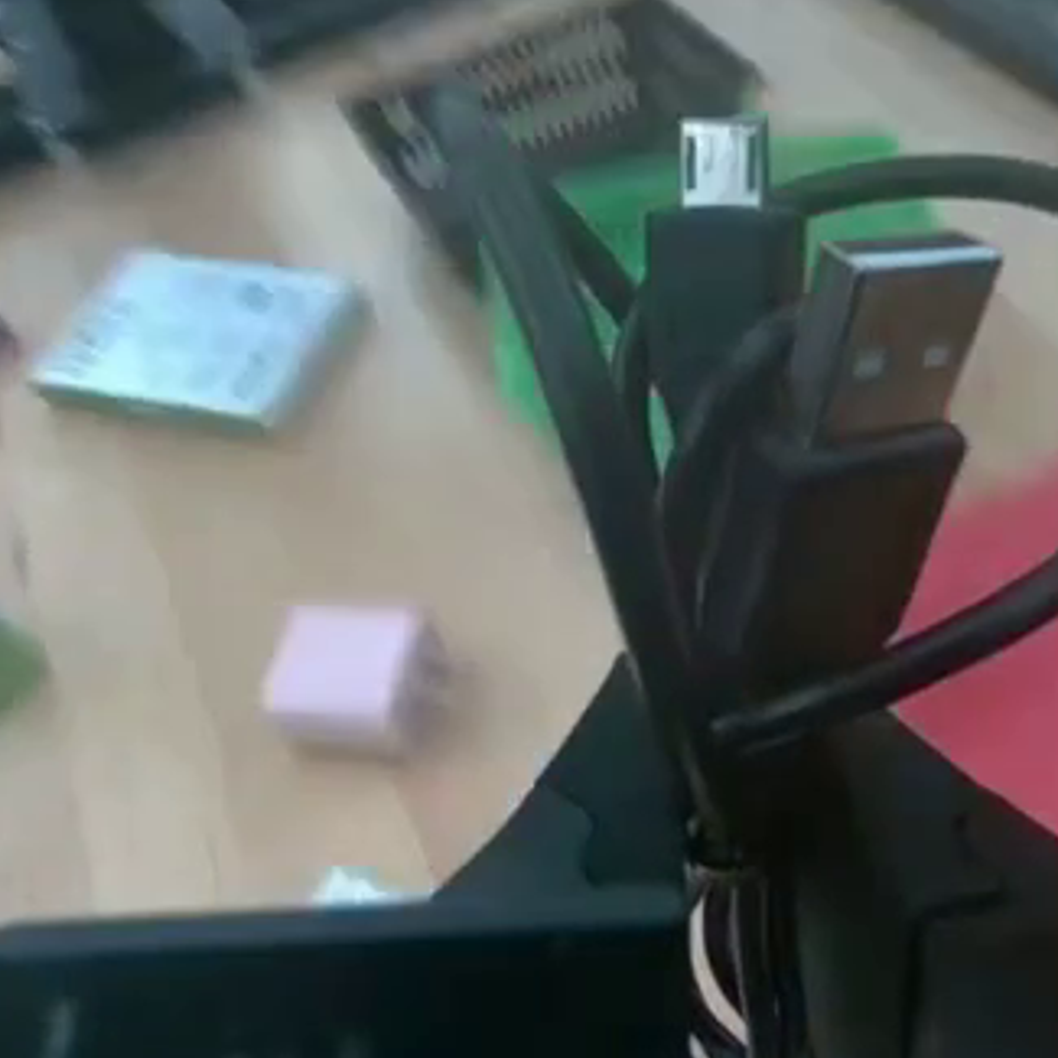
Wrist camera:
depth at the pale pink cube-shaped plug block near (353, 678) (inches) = 12
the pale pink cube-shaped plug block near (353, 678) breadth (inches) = 2
